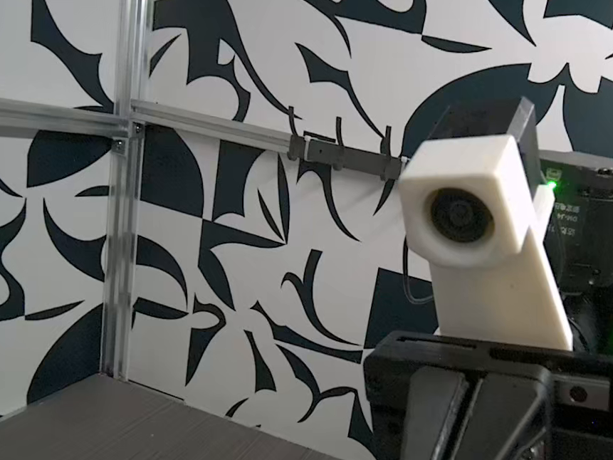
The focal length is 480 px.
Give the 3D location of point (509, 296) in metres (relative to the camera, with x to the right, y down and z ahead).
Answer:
(0.070, 0.021, 0.153)

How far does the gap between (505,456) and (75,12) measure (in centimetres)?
86.9

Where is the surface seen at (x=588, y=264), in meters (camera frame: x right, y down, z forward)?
(0.130, 0.014, 0.199)

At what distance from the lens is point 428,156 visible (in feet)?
0.447

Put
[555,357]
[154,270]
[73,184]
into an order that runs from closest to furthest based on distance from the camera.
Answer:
[555,357], [73,184], [154,270]

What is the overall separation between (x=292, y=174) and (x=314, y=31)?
0.207 metres

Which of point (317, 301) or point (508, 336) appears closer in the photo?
point (508, 336)

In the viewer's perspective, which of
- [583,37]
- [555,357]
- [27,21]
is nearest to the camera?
[555,357]

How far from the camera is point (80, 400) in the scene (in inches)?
33.51

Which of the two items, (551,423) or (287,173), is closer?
(551,423)

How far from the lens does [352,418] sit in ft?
2.670

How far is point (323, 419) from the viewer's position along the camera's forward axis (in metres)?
0.837

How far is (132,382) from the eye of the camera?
0.994 metres

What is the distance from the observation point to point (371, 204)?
76.5 cm

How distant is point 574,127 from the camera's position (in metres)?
0.630

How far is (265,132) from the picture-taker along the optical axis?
2.657ft

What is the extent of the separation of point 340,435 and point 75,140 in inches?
24.45

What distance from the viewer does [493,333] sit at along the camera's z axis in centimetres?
16.7

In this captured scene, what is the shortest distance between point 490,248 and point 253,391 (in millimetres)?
820

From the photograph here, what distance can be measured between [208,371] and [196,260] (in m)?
0.194

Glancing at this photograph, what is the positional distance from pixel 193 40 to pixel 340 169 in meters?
0.320

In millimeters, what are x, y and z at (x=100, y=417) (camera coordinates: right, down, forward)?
(-313, 279, 814)

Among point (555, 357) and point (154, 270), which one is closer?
point (555, 357)
